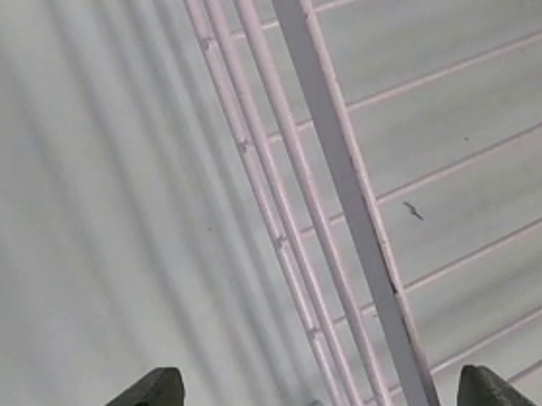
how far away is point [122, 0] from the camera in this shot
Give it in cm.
Its depth is about 22.6 cm.
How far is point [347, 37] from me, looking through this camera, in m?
Roughly 0.254 m from the viewpoint.
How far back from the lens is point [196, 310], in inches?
Maybe 9.3 in.
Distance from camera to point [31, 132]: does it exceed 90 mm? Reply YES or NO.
YES
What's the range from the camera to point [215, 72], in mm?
Around 237 mm.
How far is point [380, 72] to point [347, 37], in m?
Around 0.017 m.
